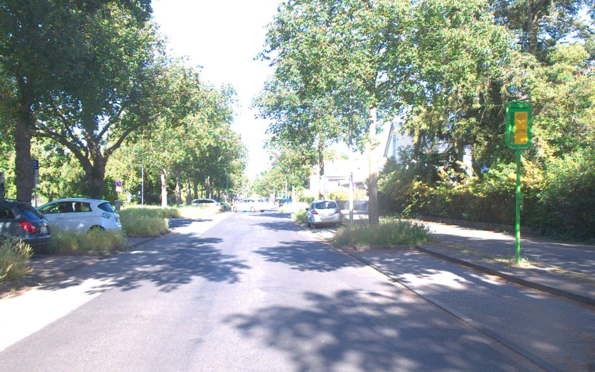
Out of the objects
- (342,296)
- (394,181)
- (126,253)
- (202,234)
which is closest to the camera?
(342,296)

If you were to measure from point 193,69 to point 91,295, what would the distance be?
21125mm

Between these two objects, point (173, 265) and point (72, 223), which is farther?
point (72, 223)

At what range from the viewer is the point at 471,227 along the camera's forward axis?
26.2 metres

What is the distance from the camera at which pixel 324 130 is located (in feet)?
129

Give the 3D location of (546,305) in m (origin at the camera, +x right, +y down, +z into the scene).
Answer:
(3.61, 1.65, 8.86)

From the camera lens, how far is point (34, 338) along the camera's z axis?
22.9ft

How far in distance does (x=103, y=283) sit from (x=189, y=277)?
5.38 feet

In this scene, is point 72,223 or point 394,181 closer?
point 72,223

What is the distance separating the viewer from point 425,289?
10.9m

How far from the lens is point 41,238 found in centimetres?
1575

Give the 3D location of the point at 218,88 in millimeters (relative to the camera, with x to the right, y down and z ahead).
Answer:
(-7739, -9078, 59525)

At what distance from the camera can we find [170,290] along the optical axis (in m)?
10.1

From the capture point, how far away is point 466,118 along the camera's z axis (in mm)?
30886

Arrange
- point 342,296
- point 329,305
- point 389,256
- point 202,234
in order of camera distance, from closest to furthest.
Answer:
point 329,305 → point 342,296 → point 389,256 → point 202,234

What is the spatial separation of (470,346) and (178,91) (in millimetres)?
23019

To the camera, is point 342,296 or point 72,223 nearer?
point 342,296

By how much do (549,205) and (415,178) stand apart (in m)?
17.4

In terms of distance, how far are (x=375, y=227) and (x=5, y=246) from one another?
12040 millimetres

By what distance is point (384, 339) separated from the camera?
22.7 feet

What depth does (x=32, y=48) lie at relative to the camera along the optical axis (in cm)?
1495

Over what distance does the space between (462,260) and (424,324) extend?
7.00 meters

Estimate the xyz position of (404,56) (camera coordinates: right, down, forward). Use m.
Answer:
(3.47, -4.01, 19.90)
